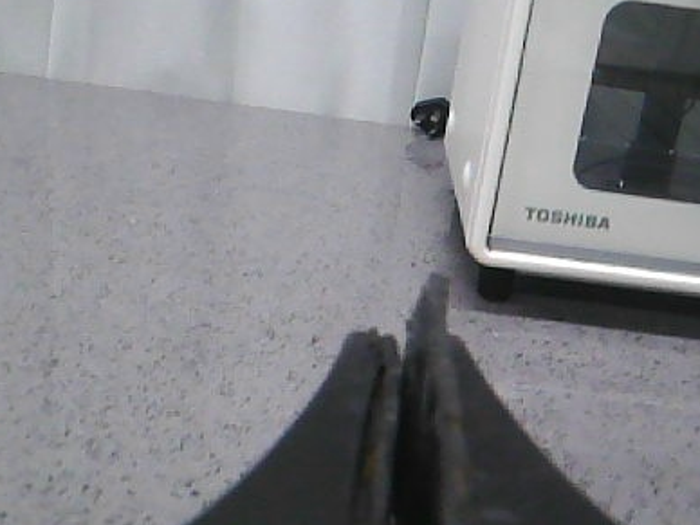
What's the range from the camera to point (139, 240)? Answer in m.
0.471 m
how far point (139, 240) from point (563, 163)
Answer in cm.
22.2 cm
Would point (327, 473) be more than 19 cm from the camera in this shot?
Nope
